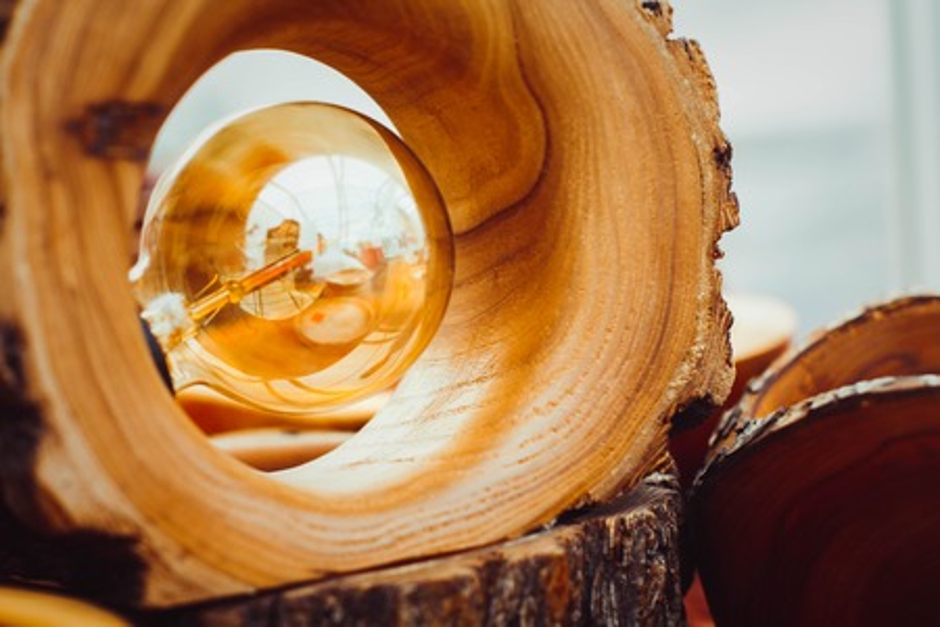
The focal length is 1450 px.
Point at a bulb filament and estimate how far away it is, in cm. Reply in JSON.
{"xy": [247, 285], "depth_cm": 44.6}
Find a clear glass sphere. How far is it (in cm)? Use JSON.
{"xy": [293, 258], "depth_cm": 44.8}
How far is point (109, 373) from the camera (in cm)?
36.2
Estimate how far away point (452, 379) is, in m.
0.480
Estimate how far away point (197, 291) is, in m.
0.444
